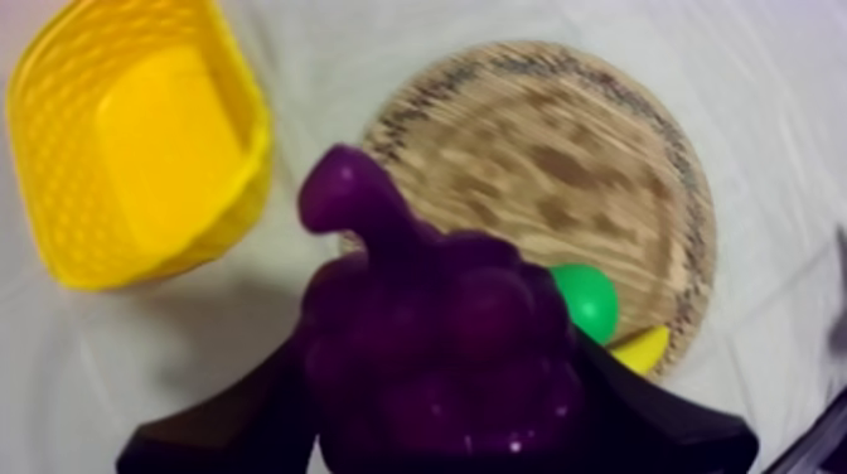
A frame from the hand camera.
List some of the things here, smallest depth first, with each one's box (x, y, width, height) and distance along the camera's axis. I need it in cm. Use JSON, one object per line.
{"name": "green ball", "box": [551, 265, 68, 79], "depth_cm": 32.5}
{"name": "yellow toy banana", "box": [610, 325, 59, 49], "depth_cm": 34.4}
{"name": "yellow plastic basket", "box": [8, 0, 263, 290], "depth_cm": 37.6}
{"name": "round woven placemat", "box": [363, 42, 353, 336], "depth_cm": 39.6}

